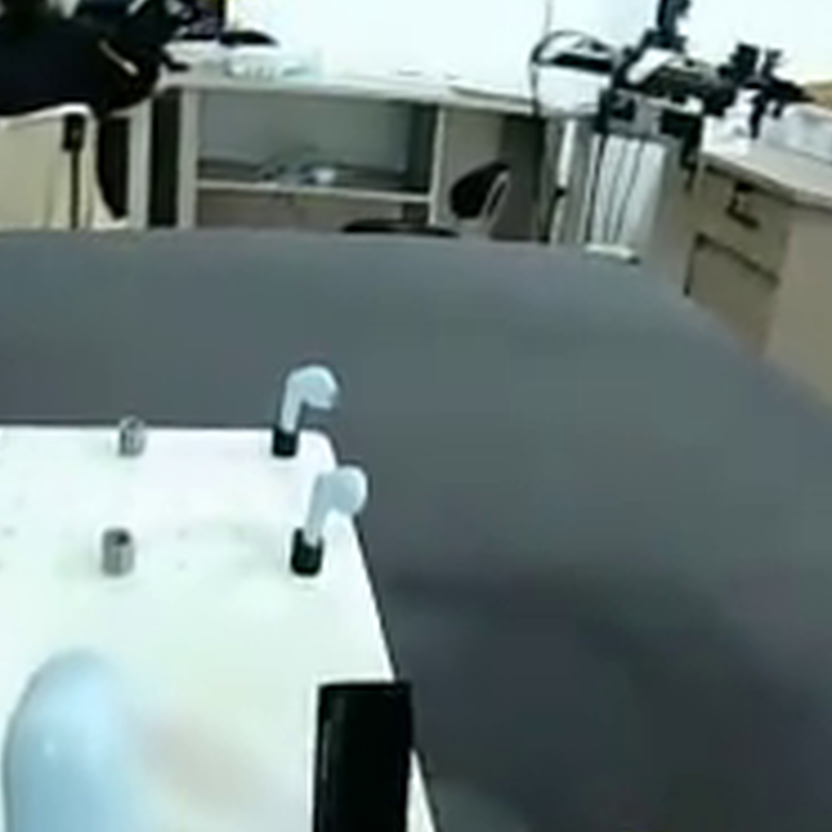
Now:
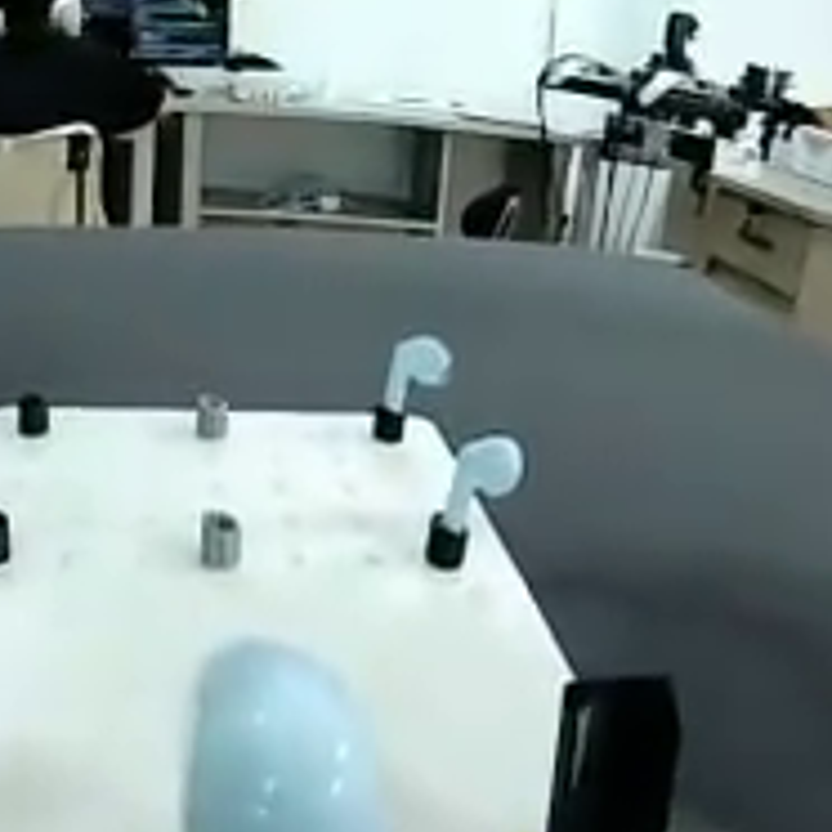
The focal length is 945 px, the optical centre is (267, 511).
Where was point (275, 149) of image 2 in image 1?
[271, 123]
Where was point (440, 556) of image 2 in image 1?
[301, 565]
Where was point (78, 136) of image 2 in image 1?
[72, 116]
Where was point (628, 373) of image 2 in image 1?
[538, 381]
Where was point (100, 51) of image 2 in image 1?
[95, 33]
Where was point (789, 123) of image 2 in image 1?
[780, 100]
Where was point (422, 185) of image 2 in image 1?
[417, 158]
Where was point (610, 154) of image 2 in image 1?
[602, 128]
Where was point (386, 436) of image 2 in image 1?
[282, 452]
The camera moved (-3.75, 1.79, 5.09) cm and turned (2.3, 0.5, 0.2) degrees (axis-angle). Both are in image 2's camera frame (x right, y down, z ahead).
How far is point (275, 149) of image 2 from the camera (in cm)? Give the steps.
In image 1: (271, 123)
Lens distortion: too large to triangulate
Estimated depth: about 261.3 cm
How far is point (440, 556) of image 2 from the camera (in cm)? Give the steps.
In image 1: (301, 565)
Lens distortion: small
Corrected for the turn = (301, 565) rotated by (-2.3, -0.5, -0.2) degrees = (293, 603)
Disparity in x = 293 - 440 = -147 px
Pixels from centre = 293 - 267 = 26 px
Depth = (focal length * move right - pixels from centre * move ahead) / disparity = (945 * (-3.75) - 26 * 5.09) / (-147) = (-3543.75 - 132.34) / (-147) = -3676.09 / (-147) = 25.0 cm
